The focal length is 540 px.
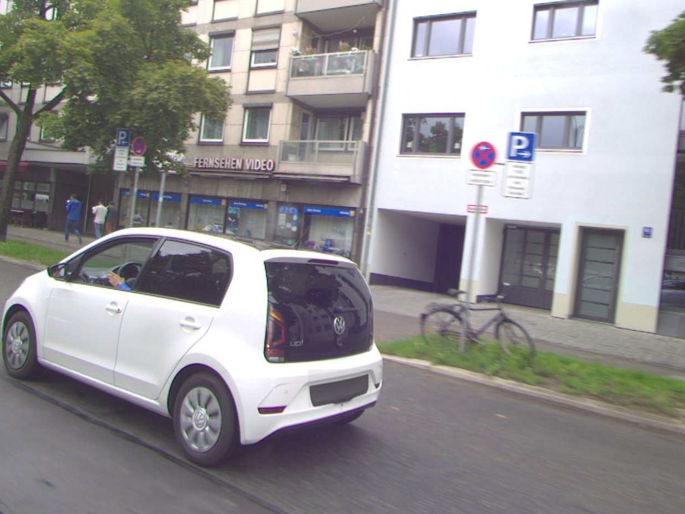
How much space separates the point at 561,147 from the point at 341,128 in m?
9.02

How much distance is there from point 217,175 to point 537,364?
1616cm

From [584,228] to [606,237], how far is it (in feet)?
1.95

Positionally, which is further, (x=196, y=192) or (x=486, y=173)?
(x=196, y=192)

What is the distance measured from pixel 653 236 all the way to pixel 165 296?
39.9 ft

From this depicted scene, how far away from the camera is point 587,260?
13.9 metres

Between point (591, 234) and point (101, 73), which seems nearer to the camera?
point (101, 73)

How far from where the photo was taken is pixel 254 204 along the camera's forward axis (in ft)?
66.4

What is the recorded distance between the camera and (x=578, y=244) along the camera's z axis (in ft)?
44.9

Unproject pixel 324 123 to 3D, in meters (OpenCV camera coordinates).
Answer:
(-0.64, -4.83, 20.60)

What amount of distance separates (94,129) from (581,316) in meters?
12.9

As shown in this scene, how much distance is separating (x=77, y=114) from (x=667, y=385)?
12.5m

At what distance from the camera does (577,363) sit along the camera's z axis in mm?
7749

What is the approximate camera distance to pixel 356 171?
56.3ft

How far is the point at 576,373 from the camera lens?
284 inches

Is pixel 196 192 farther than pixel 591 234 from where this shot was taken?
Yes

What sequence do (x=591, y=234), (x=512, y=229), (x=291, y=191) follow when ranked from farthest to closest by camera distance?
(x=291, y=191), (x=512, y=229), (x=591, y=234)

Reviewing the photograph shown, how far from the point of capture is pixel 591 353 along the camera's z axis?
30.2 feet

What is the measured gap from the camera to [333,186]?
1807cm

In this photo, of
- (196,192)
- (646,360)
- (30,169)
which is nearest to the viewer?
(646,360)

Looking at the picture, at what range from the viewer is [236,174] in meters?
20.3

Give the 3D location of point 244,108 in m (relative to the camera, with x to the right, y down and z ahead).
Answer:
(-3.60, -5.29, 20.60)

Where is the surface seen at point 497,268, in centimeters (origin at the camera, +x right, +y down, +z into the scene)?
(470, 34, 1613)
